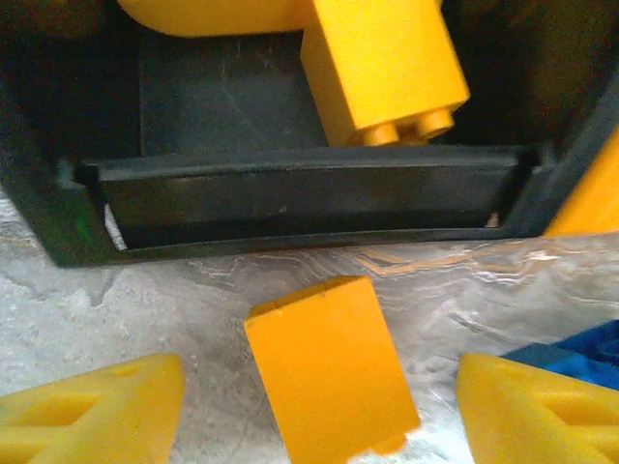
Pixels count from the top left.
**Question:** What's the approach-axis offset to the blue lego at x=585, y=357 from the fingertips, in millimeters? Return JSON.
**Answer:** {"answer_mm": 18}

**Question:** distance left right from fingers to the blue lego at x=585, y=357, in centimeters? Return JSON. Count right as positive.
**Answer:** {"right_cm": 8.1}

